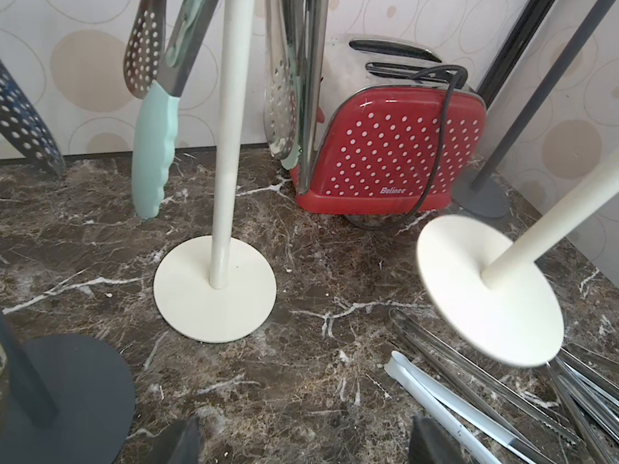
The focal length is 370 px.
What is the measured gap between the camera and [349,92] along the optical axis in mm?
453

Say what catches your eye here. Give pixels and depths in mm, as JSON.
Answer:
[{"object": "table", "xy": [281, 242], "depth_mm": 508}]

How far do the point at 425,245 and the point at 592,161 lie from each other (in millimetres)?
578

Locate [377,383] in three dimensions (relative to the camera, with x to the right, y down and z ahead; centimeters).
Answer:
(7.4, 15.6, 41.2)

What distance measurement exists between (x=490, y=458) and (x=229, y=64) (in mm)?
407

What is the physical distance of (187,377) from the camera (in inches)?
14.29

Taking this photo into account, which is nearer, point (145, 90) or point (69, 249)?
point (145, 90)

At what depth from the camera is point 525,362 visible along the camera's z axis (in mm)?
286

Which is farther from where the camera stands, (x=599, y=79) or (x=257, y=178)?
(x=599, y=79)

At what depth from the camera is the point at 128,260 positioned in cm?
42.8

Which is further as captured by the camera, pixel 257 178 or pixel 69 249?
pixel 257 178

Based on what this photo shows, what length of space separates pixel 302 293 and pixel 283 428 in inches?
5.88

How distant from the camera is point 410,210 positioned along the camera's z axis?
545mm

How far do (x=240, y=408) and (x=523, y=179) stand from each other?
29.57 inches

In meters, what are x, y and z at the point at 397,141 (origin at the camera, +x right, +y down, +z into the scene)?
(0.116, -0.111, 0.493)

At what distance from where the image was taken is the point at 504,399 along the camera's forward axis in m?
0.44

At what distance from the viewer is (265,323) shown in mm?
423

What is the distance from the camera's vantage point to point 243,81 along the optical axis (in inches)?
10.48
